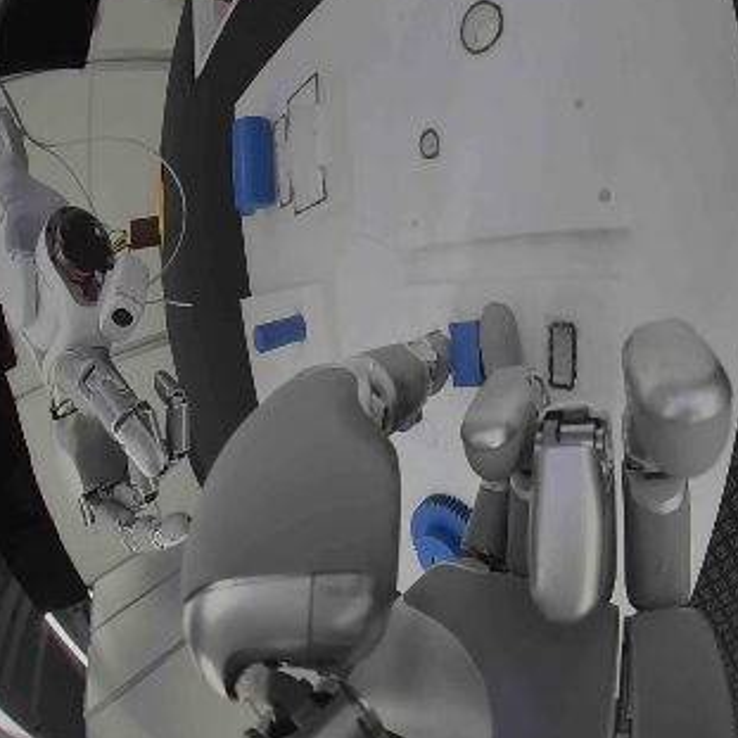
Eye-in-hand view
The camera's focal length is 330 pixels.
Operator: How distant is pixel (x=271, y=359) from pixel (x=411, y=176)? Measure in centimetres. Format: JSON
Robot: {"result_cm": 21.7}
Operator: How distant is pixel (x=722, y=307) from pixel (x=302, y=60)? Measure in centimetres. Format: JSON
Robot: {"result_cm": 31.1}
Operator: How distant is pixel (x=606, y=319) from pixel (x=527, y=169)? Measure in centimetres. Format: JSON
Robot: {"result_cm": 6.4}
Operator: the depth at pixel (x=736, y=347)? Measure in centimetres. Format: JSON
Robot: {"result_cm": 6.8}
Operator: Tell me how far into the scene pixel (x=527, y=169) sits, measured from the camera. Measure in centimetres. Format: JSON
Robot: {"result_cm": 12.3}
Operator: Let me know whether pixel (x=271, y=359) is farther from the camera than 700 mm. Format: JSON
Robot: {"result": false}
